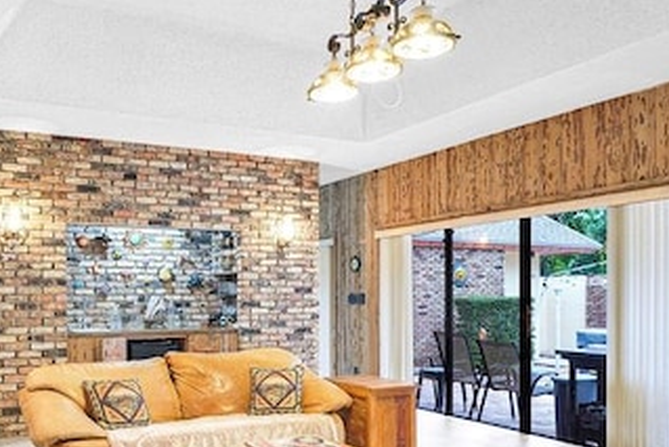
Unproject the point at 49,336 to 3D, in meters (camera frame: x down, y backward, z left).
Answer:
(1.05, -5.29, 2.68)

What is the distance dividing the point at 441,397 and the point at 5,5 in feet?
19.2

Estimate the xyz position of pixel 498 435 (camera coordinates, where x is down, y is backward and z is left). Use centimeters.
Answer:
(192, -564, -144)

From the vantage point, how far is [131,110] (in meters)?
4.84

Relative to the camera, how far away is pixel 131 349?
18.9 ft

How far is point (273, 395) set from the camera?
408 centimetres

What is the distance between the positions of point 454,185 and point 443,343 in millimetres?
1687

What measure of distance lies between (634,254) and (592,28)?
1.88 meters

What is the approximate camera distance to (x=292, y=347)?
22.3 feet

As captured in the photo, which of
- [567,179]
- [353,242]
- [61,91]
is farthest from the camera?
[353,242]

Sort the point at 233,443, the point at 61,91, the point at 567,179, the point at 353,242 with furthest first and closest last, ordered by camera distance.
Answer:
1. the point at 353,242
2. the point at 567,179
3. the point at 61,91
4. the point at 233,443

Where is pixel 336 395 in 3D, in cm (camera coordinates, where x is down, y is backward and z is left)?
(121, -424, 0)

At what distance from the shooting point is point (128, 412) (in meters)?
3.50

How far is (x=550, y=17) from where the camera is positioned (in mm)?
4357

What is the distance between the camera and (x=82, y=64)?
4485mm

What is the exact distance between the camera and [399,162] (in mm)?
7089

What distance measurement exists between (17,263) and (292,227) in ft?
9.88

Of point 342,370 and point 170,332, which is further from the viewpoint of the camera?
point 342,370

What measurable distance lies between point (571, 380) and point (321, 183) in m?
3.91

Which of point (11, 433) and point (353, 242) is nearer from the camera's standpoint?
point (11, 433)

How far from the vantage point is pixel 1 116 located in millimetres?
4757

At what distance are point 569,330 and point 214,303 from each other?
3804mm

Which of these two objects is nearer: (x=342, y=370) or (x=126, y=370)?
(x=126, y=370)
